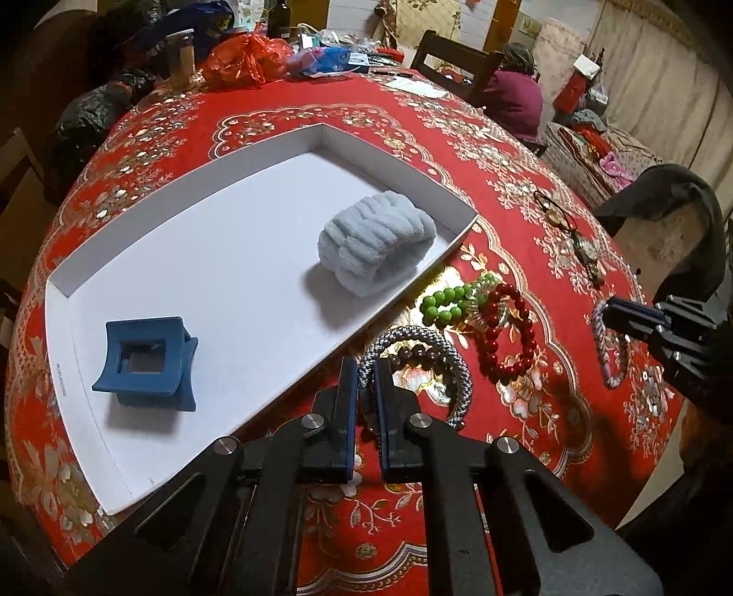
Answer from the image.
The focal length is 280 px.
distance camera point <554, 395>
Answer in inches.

It's 6.9 inches away.

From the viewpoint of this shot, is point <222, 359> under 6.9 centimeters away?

No.

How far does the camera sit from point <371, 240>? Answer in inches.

Its depth is about 6.3 inches.

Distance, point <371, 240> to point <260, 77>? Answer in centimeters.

Looks like 57.7 centimeters.

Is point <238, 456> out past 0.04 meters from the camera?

Yes.

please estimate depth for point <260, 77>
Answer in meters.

The camera is 0.442 meters from point <260, 77>.

